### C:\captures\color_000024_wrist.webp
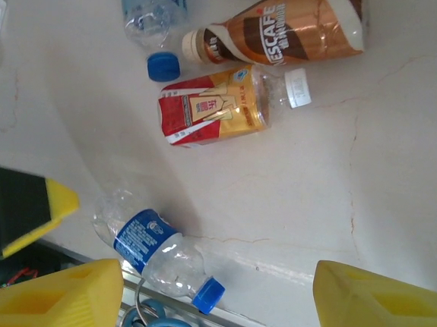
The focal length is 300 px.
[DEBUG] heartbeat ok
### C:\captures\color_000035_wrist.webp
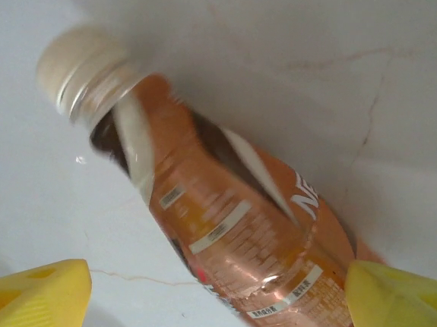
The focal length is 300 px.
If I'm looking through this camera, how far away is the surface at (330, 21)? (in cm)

Estimated at 11.0 centimeters.

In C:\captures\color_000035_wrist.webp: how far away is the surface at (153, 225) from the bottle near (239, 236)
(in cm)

About 8.7 centimeters apart.

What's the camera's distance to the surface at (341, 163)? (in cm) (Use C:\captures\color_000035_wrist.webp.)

The camera is 12.9 centimeters from the surface at (341, 163).

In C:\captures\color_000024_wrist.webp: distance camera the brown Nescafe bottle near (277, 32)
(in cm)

23.3 centimeters or so.

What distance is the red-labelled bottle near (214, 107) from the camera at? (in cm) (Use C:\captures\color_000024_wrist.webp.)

I'd estimate 25.0 centimeters.

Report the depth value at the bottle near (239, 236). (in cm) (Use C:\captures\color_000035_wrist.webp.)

Approximately 9.3 centimeters.

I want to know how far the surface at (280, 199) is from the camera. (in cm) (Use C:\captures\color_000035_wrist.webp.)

About 9.8 centimeters from the camera.

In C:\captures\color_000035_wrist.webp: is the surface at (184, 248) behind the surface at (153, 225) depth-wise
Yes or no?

no

